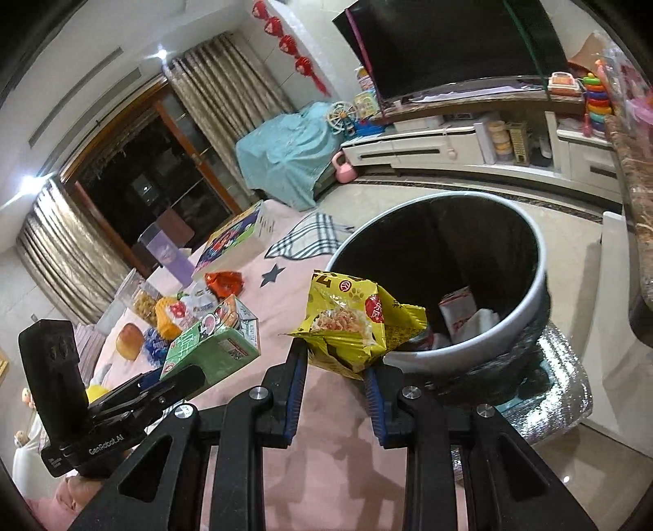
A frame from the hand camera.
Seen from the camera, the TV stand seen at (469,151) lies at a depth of 96.4 centimeters.
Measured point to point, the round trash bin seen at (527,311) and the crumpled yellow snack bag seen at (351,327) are 10.7 centimeters apart.
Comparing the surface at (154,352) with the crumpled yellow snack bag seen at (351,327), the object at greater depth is the surface at (154,352).
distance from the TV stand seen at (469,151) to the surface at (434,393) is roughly 124.3 centimeters
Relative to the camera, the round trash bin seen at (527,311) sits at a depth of 11.4 centimeters.
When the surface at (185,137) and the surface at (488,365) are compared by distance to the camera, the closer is the surface at (488,365).
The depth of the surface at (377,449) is 13.7 centimeters.
